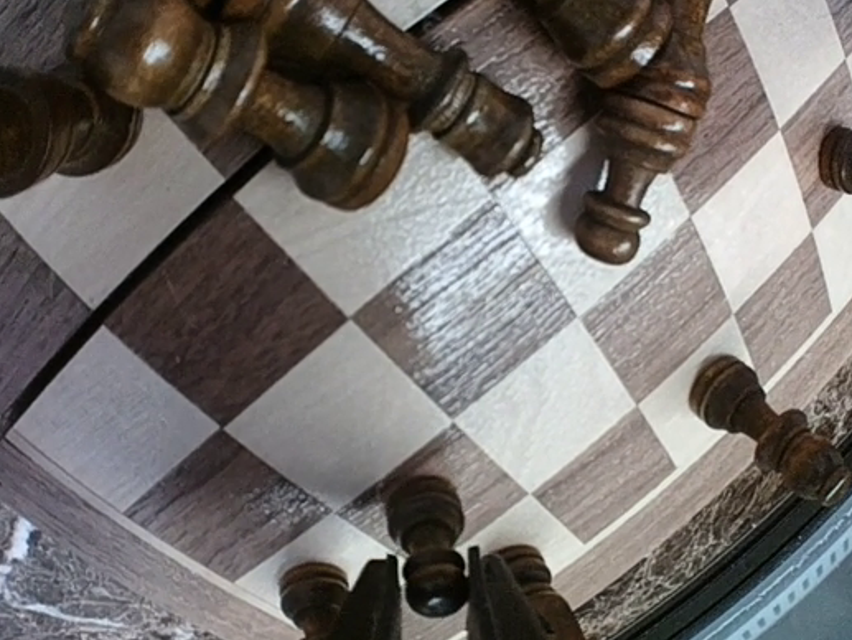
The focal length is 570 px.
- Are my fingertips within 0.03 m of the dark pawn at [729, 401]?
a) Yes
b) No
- b
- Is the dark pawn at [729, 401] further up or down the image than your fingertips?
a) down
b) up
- b
